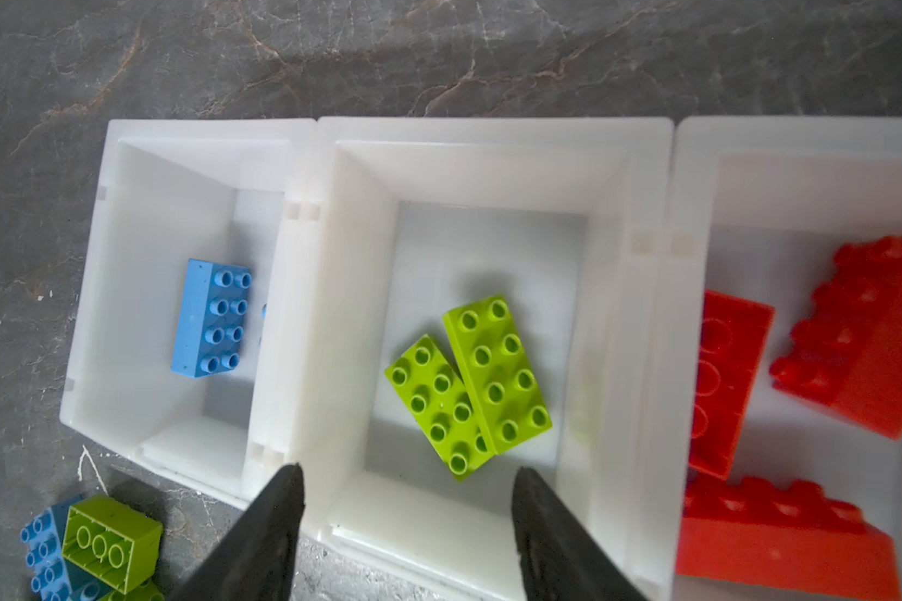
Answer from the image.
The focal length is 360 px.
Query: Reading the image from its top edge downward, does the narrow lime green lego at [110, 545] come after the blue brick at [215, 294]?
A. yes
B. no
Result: A
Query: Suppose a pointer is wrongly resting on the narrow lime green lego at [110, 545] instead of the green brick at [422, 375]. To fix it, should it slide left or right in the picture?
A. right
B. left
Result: A
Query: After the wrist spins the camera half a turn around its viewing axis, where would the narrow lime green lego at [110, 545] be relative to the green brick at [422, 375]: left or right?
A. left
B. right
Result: B
